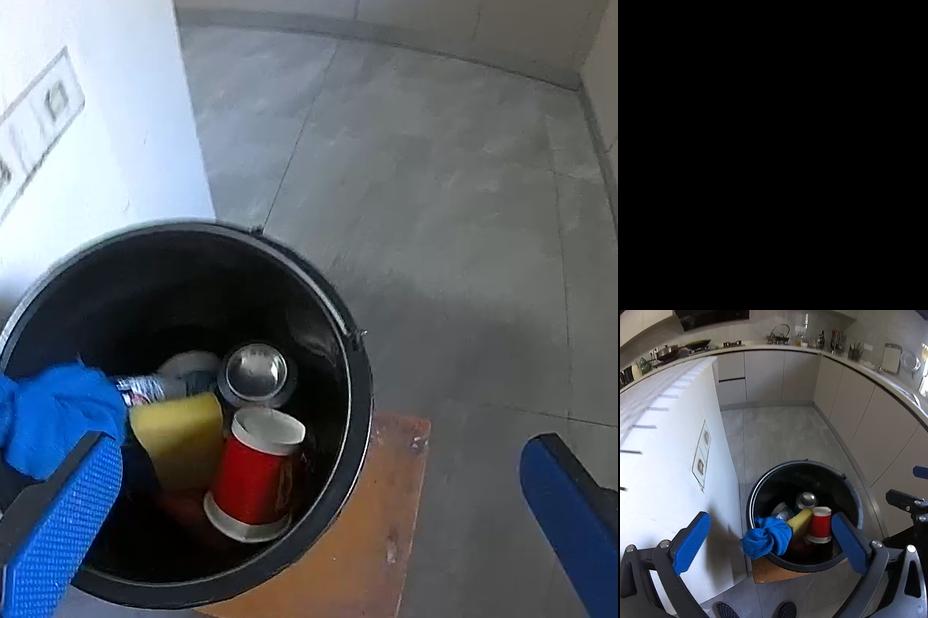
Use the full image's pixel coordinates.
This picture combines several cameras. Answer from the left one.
**60 centimetres: is the yellow sponge at (180, 432) farther than that from the camera? (Y/N)**
N

**Where along the depth axis is the crumpled plastic bottle at (160, 385), counting from the camera? A rough figure will do. Write numbers in words.**
thirty-six centimetres

**When you look at this picture and think about how far things are from the camera, which would you say is nearer, the metal can at (259, 371) or the black bin at (355, 385)?**
the black bin

**I need to know which of the grey tiled floor at (471, 198) and the brown mat at (370, 540) is farther from the camera.**
the grey tiled floor

**Would the red paper cup at (257, 474) be farther from the viewpoint than the blue cloth at (36, 408)? (Y/N)**
Y

**Estimate the distance from the camera to the surface at (562, 604). A rough figure will do. Write numbers in words.**
seventy-two centimetres

**Determine whether the surface at (446, 602) is positioned farther from the camera than the surface at (269, 391). (Y/N)**
Y

